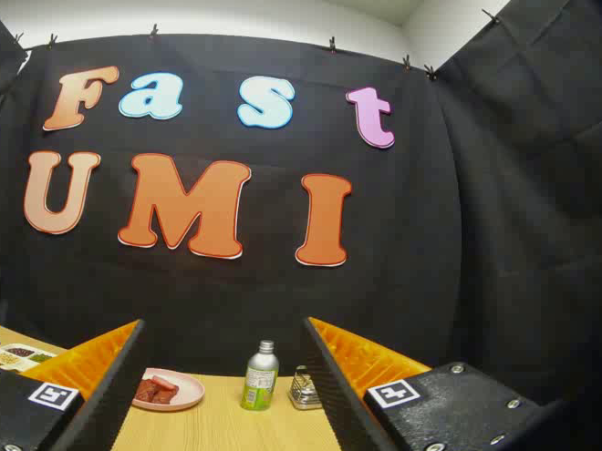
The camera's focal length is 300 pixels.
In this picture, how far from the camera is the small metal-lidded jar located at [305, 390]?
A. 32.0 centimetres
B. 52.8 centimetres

B

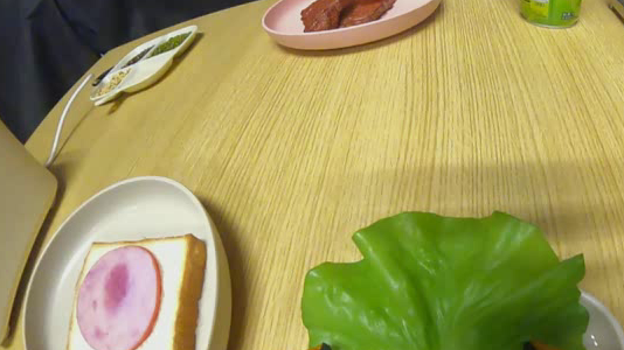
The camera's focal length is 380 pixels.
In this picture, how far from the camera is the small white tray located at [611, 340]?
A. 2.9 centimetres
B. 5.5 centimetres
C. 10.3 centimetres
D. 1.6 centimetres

C

